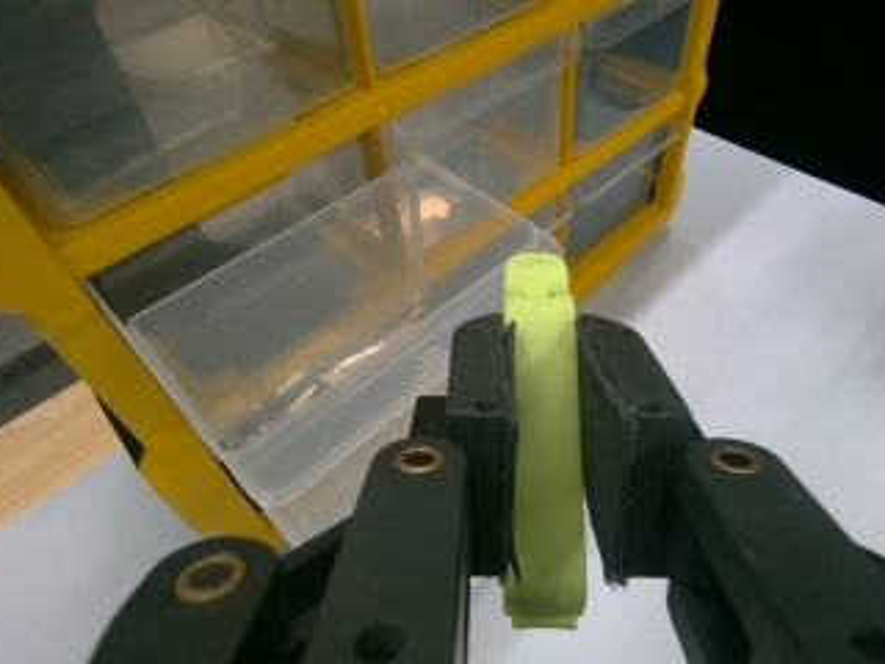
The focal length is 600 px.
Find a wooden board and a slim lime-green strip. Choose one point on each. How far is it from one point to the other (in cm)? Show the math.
Wooden board: at (23, 463), depth ~ 40.0 cm
Slim lime-green strip: at (546, 596), depth ~ 8.2 cm
Difference in the image plane ~ 32.0 cm
Depth difference = 40.0 - 8.2 = 31.8 cm
Distance = sqrt(difference in the image plane**2 + depth difference**2) = sqrt(32.0**2 + 31.8**2) = 45.1 cm
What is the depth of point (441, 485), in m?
0.066
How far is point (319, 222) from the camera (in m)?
0.215
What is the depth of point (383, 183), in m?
0.225
